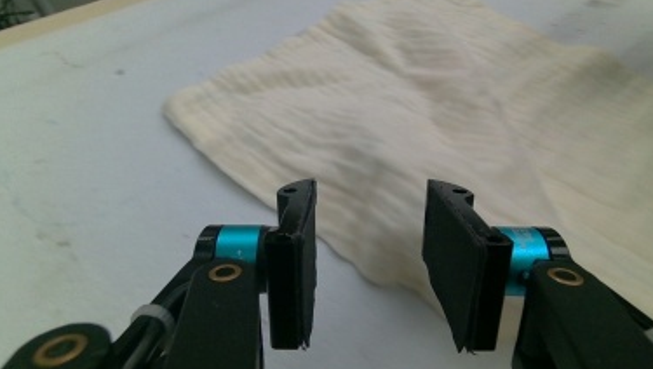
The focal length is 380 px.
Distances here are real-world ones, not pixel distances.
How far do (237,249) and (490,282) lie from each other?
2.00 inches

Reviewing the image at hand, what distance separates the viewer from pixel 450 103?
0.245 meters

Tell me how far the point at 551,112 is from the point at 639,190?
0.069 metres

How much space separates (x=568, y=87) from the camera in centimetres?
25.8

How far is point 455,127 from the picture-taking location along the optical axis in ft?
0.754

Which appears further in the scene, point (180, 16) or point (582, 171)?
point (180, 16)

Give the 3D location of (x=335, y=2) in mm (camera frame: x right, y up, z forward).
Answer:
(8, 162, 339)

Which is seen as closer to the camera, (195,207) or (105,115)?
(195,207)

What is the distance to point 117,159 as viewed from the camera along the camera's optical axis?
0.212 metres

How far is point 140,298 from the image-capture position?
0.160m

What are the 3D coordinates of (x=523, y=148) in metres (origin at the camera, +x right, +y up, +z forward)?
(0.115, 0.021, 0.218)

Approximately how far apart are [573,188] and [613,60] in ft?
0.493

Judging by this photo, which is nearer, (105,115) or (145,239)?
(145,239)

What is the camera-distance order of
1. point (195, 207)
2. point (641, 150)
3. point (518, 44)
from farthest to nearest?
1. point (518, 44)
2. point (641, 150)
3. point (195, 207)

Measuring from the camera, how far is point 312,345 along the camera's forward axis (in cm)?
14.7

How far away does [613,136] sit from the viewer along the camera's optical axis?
0.226 metres

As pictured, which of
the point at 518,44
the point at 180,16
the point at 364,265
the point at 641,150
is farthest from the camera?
the point at 180,16

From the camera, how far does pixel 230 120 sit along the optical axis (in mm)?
233

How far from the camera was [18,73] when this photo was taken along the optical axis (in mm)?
265

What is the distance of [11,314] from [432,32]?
31.7 cm

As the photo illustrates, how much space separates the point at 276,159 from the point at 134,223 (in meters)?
0.078

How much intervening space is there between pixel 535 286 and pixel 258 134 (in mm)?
183

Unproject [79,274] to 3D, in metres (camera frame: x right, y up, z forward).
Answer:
(-0.109, -0.040, 0.167)
